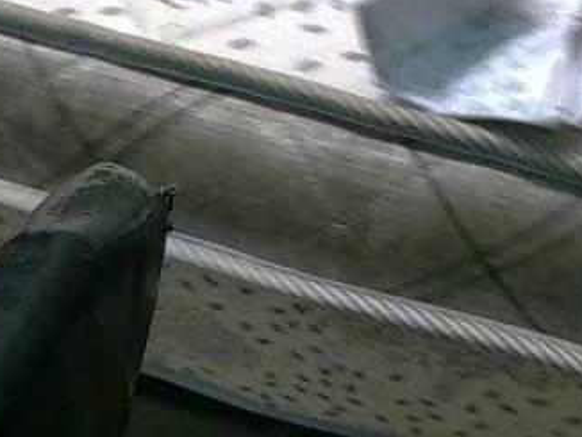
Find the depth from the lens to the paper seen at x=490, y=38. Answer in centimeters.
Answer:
I'd estimate 23.9 centimeters.
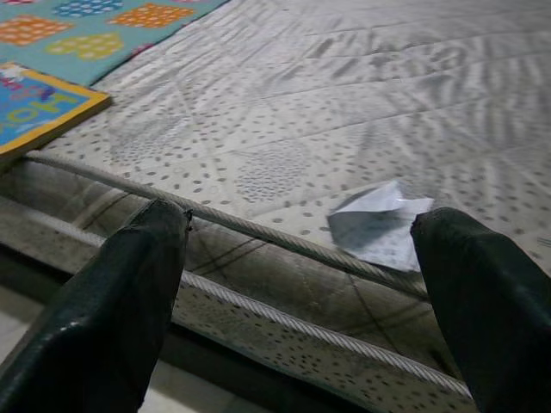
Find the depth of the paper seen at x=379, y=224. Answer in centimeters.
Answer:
I'd estimate 27.9 centimeters.
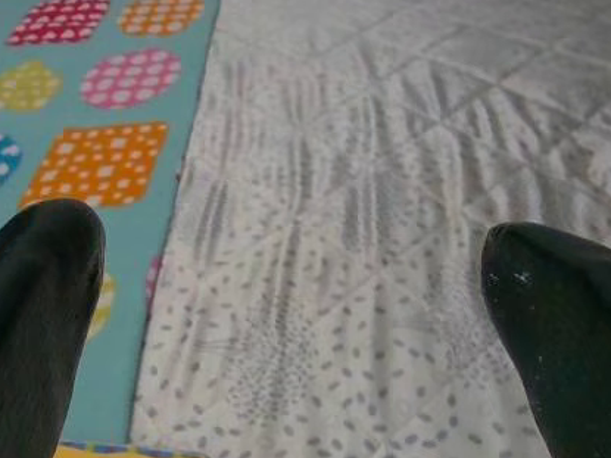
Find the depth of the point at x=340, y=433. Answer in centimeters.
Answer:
I'd estimate 38.9 centimeters.
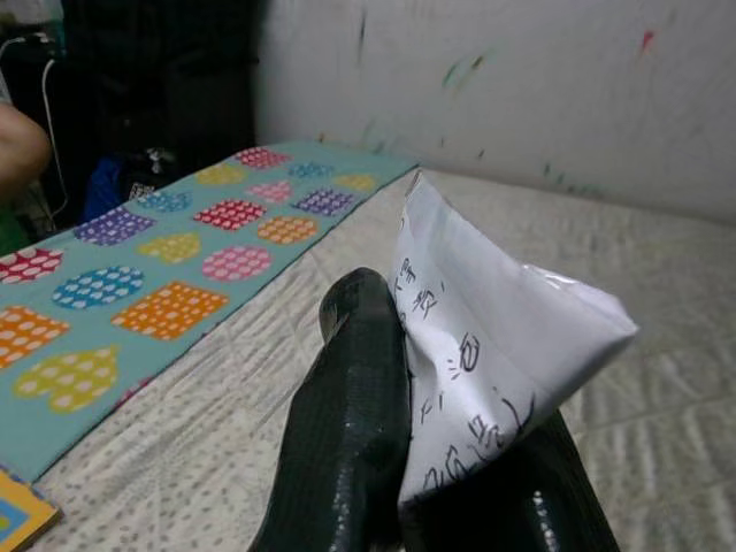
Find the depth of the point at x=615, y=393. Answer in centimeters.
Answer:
I'd estimate 62.8 centimeters.
